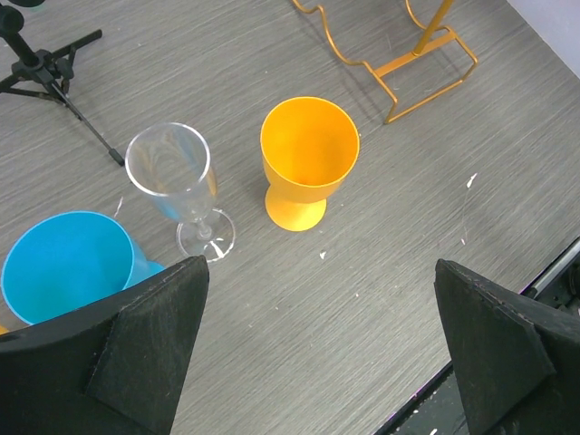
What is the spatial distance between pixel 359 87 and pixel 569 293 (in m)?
0.389

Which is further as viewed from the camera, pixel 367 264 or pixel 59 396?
pixel 367 264

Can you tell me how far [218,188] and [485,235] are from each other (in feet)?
1.135

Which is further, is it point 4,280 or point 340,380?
point 340,380

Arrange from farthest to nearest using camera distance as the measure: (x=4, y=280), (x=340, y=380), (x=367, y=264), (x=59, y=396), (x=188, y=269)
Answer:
1. (x=367, y=264)
2. (x=340, y=380)
3. (x=4, y=280)
4. (x=188, y=269)
5. (x=59, y=396)

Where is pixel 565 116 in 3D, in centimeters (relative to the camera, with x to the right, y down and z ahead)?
(42.1, -15.5, 55.8)

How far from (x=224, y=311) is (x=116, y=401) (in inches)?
14.15

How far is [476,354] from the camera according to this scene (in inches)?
4.12

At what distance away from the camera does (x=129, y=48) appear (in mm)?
528

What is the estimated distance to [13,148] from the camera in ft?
1.567

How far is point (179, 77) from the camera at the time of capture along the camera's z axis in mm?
522

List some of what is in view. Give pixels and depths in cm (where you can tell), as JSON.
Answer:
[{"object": "clear flute", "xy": [174, 177]}, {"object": "orange cup", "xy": [310, 154], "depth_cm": 40.0}, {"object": "blue cup", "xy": [65, 263], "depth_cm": 33.9}]

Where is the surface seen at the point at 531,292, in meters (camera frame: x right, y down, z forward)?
(0.310, 0.096, 0.473)

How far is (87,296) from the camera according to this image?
37.0 centimetres

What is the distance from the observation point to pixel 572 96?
570 millimetres

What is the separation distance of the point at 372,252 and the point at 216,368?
0.220 metres

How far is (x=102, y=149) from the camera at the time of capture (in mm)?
485

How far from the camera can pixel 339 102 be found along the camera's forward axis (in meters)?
0.531
